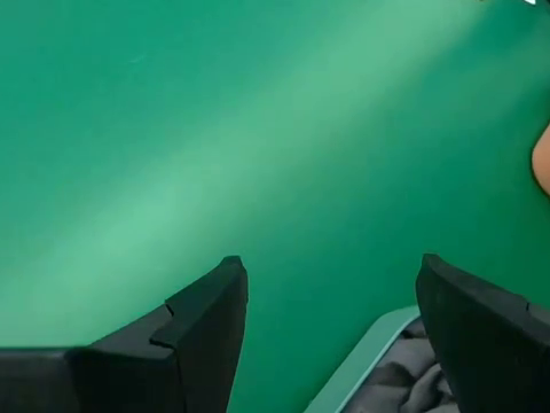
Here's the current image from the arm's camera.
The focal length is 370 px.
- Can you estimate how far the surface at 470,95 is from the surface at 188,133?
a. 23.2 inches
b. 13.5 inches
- b
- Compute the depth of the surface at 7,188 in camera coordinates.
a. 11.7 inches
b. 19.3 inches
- a
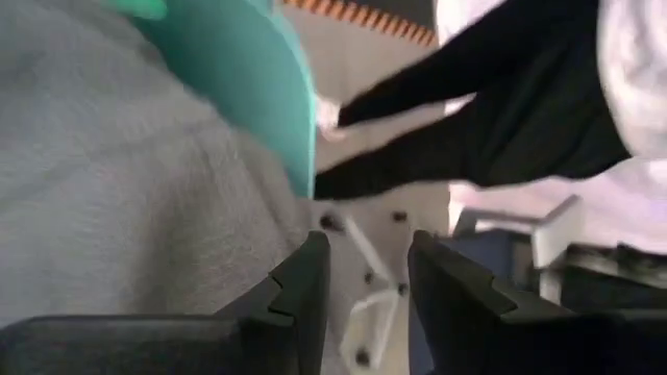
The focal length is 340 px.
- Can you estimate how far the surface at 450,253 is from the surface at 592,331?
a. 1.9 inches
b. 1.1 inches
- a
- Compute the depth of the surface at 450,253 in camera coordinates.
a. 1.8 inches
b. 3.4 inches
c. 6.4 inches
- b
